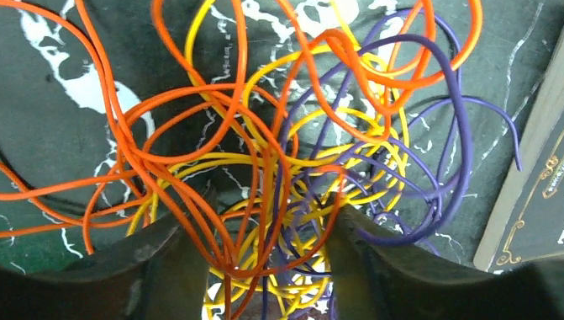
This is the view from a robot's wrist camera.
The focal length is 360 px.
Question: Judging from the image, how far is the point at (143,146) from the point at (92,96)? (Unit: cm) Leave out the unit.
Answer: 2.4

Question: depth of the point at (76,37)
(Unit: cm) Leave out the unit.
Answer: 10.8

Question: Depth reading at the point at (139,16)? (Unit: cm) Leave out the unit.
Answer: 10.9

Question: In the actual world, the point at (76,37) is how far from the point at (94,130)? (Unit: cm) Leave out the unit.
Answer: 3.2

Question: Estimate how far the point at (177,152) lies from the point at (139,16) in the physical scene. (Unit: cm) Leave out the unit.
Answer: 5.0

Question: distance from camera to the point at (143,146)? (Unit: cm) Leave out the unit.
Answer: 13.2

